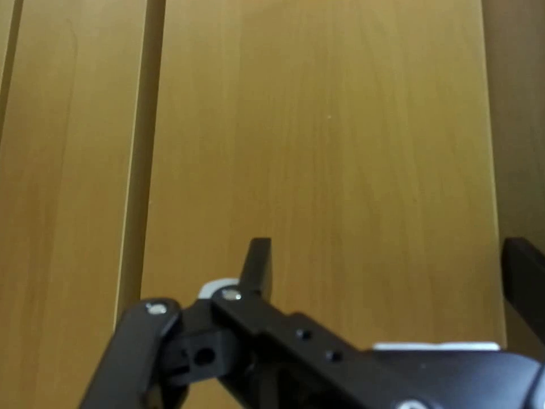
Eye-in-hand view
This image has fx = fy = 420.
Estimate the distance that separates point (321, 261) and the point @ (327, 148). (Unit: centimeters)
5.4
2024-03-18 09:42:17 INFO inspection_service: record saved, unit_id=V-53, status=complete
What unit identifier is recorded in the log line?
The recorded unit identifier is V-53.
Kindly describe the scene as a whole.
Yellowish-brown panels with a wood-like grain fill most of the view, separated on the left by a dark gap. Black mechanical gripper parts with metal screws extend across the bottom, and another dark part appears at the right edge. Small white areas are visible near the gripper.
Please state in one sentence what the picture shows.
The picture shows a black robotic gripper in front of smooth, yellowish-brown wood-grained panels.
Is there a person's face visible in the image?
No, no face is visible in the image.
